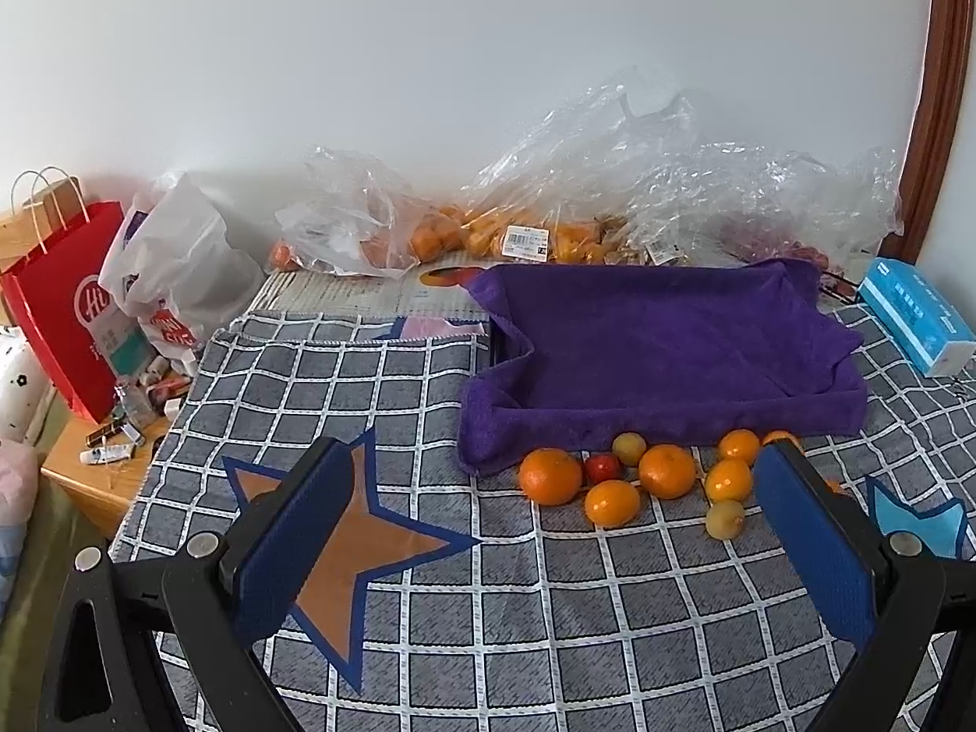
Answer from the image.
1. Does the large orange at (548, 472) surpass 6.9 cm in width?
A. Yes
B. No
B
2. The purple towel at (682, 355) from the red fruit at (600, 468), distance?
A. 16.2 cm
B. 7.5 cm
A
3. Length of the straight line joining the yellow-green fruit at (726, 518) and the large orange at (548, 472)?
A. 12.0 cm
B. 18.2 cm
A
